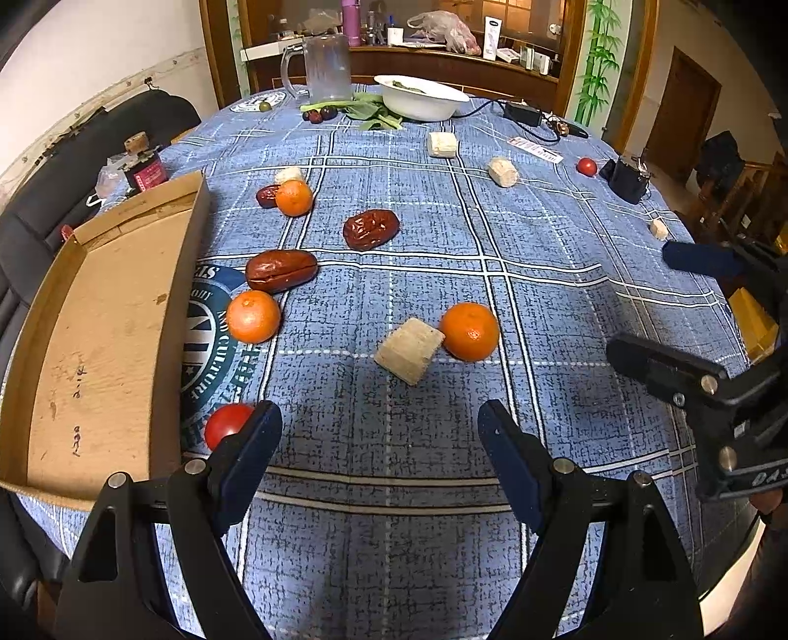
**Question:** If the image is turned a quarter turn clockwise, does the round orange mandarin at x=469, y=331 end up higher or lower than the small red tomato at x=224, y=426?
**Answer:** Lower

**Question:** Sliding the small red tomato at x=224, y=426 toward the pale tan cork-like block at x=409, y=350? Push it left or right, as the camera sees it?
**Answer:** Right

